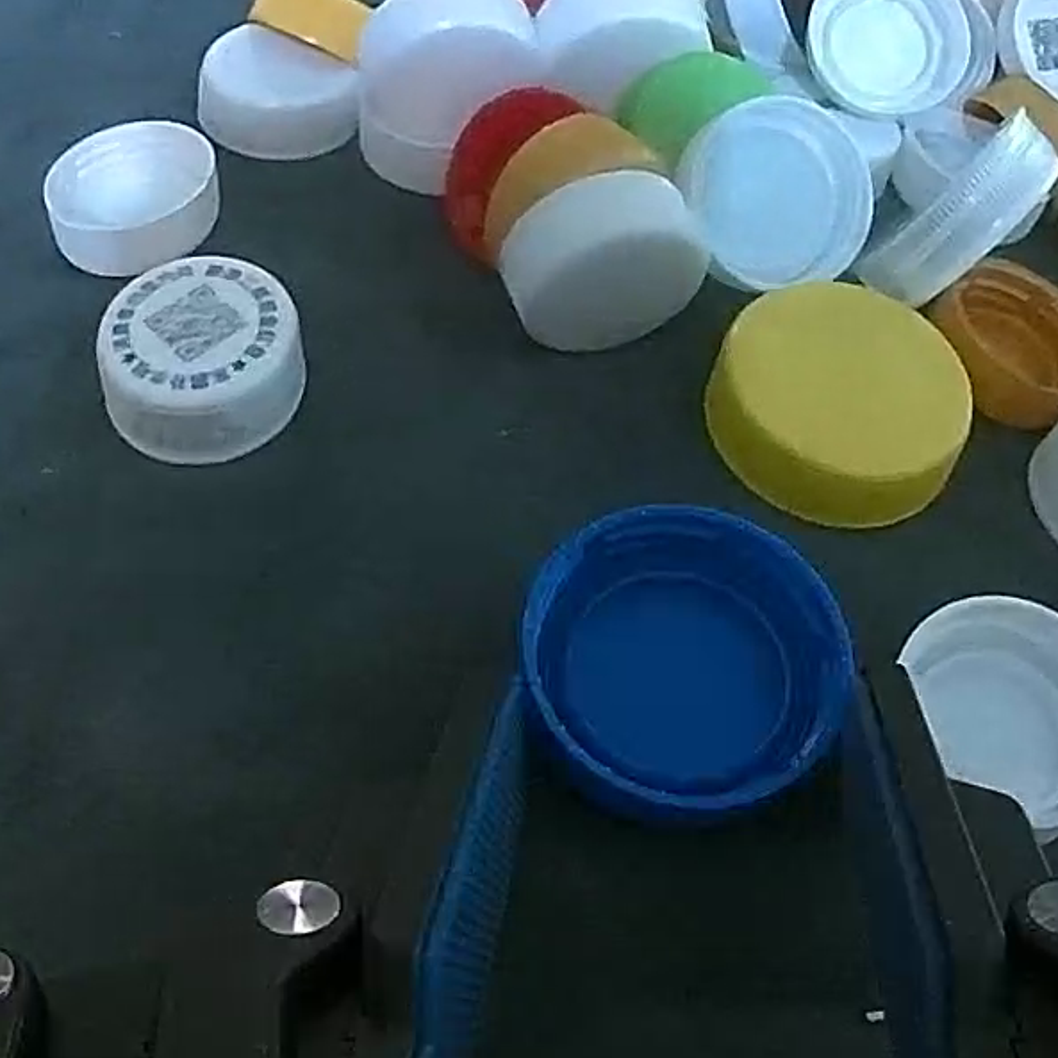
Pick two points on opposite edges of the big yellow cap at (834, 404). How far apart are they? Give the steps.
Real size ≈ 3.8 cm
Edges: (717, 354), (960, 459)
Size in the image = √((960 - 717)² + (459 - 354)²) = 265 px
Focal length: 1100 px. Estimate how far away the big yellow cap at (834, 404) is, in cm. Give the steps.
Distance from the camera = focal length · real size / size in the image = 1100 · 3.8 / 265 = 15.8 cm
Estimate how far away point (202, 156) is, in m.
0.163
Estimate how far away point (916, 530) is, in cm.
15.5
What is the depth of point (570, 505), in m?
0.148
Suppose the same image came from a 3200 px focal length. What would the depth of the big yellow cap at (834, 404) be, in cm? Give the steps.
Distance from the camera = focal length · real size / size in the image = 3200 · 3.8 / 265 = 45.9 cm
